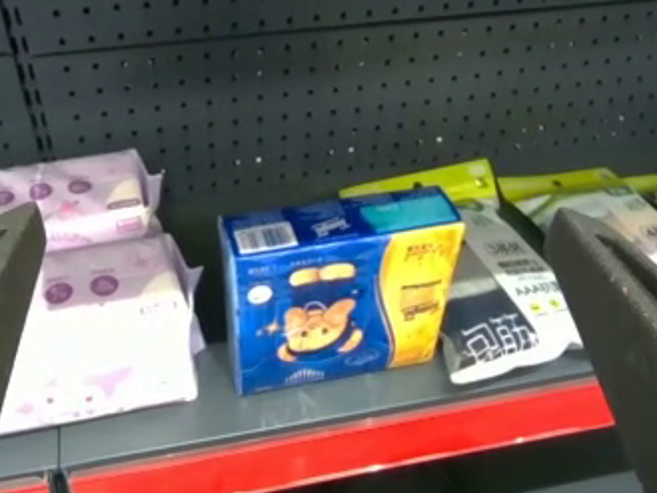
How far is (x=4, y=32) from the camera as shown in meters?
0.512

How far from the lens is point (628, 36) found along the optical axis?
0.688 metres

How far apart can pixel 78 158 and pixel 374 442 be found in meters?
0.346

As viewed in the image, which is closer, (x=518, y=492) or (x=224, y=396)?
(x=224, y=396)

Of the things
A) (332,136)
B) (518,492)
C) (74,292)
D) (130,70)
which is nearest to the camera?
(74,292)

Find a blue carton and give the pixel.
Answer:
(336, 292)

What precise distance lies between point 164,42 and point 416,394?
1.194 feet

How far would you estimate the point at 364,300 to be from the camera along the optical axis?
0.468 metres

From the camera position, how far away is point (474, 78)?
66.6 cm

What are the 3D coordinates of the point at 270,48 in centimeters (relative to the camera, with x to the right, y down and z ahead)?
(-5.4, -17.8, 58.6)

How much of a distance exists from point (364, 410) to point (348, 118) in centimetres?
29.3

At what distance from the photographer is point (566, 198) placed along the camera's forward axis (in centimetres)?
66.4

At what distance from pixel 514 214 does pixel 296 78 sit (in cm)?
25.4

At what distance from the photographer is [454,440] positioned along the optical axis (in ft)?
1.702

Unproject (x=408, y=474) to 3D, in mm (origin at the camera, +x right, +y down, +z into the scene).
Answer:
(104, 306, 878)

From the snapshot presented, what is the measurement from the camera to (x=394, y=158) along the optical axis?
2.283 ft

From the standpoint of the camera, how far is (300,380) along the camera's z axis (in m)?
0.506
